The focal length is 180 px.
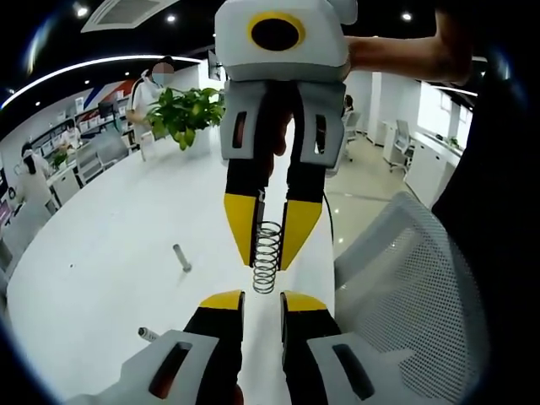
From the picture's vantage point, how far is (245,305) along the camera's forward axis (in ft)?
0.752

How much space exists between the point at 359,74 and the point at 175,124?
5534mm

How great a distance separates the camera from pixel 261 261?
11.4 centimetres

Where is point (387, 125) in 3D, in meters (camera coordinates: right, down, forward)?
(2.407, -1.677, 2.616)

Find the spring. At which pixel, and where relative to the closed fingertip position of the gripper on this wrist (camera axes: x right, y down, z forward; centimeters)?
[267,257], offset (-0.2, -2.7, 0.0)

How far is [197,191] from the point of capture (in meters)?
0.483

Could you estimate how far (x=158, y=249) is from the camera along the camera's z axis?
0.310 meters

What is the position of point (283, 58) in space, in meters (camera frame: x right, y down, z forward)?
(0.010, -0.085, 0.073)

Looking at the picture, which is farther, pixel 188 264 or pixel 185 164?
pixel 185 164

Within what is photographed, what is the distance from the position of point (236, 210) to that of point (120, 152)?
239.4 cm

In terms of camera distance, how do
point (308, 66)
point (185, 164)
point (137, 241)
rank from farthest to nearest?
point (185, 164) > point (137, 241) > point (308, 66)

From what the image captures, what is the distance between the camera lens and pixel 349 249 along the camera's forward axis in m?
0.267

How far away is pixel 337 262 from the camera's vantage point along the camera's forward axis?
0.940 feet

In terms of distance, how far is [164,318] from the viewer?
199 millimetres

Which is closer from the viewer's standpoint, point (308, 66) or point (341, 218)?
point (308, 66)

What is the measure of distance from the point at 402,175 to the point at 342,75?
3.327 metres

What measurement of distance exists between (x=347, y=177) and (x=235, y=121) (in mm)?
2497

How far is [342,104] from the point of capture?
0.093 m
